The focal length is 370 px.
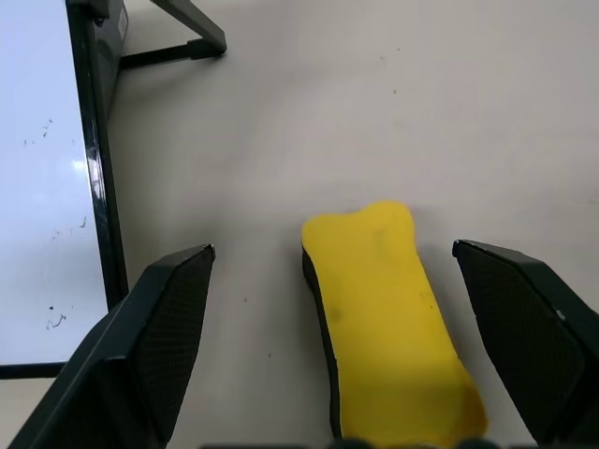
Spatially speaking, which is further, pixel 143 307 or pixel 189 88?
pixel 189 88

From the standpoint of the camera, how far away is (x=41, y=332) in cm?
9.9

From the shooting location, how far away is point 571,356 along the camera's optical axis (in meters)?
0.06

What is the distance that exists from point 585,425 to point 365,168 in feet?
0.30

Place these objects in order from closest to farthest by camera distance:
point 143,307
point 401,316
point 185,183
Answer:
1. point 143,307
2. point 401,316
3. point 185,183

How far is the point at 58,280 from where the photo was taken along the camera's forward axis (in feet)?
0.33

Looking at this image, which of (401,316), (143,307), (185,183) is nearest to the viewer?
(143,307)

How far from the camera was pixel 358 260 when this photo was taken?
0.335 ft

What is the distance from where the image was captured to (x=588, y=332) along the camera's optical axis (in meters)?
0.06

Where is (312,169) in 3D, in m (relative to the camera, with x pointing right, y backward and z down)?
(0.006, -0.132, -0.019)

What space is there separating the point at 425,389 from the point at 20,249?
0.11 meters

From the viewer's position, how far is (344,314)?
0.10 metres

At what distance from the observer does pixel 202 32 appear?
0.13m

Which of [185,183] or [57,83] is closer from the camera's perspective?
[57,83]

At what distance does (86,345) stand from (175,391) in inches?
0.86

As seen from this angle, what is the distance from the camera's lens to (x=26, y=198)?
0.10 meters

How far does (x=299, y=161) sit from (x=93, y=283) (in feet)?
0.25

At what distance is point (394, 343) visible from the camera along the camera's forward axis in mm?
90

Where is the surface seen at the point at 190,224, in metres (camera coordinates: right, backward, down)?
(-0.036, -0.127, 0.000)

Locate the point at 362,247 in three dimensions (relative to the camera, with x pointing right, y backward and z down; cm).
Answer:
(1.9, -10.4, 0.7)

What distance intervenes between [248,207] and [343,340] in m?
0.06

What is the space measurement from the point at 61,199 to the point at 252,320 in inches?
2.50

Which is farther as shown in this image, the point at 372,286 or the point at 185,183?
the point at 185,183
